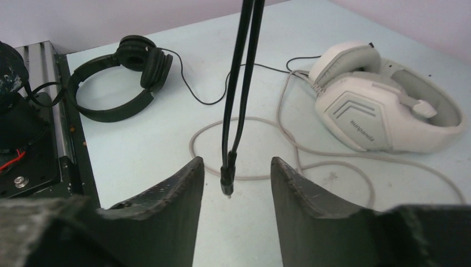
Q: To drag the large white-grey over-ear headphones at column 386, row 111 away from the small black headphones at column 138, row 55, should I pull it leftward in the picture?
A: No.
Q: If the small black headphones at column 138, row 55 were turned to face toward the large white-grey over-ear headphones at column 386, row 111, which way would it face in the image, right or left?
A: Right.
Q: If someone viewed this photo upside down, would the large white-grey over-ear headphones at column 386, row 111 look higher than the small black headphones at column 138, row 55 to them?
A: Yes.
